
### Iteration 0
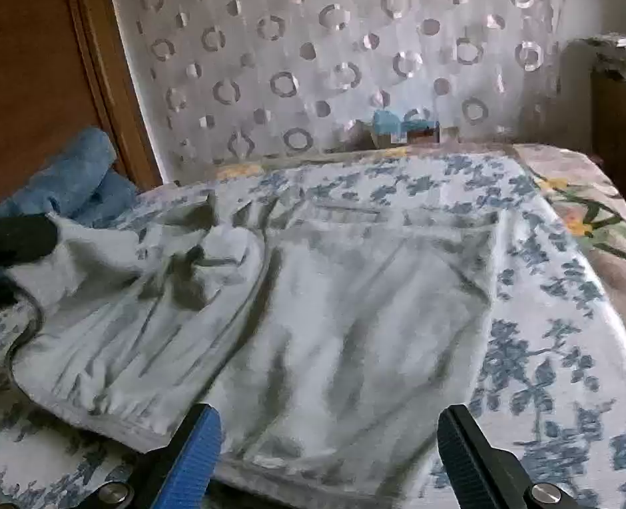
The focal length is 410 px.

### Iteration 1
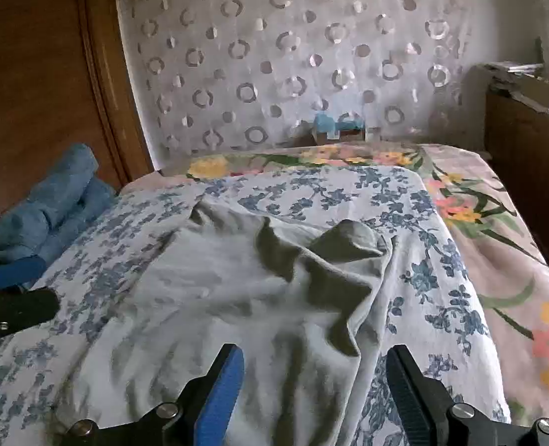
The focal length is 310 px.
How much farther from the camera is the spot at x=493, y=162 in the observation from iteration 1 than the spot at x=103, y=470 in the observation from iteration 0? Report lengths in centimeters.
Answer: 143 cm
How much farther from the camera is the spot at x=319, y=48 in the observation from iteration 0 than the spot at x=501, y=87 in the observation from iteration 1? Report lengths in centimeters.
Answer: 52 cm
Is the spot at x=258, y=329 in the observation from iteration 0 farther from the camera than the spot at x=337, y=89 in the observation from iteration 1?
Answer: no
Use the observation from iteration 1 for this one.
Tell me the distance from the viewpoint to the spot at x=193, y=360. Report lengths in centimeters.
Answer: 20 cm
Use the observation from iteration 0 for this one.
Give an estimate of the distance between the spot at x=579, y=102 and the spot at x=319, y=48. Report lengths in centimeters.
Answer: 136 cm
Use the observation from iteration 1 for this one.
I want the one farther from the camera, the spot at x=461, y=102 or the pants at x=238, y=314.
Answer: the spot at x=461, y=102
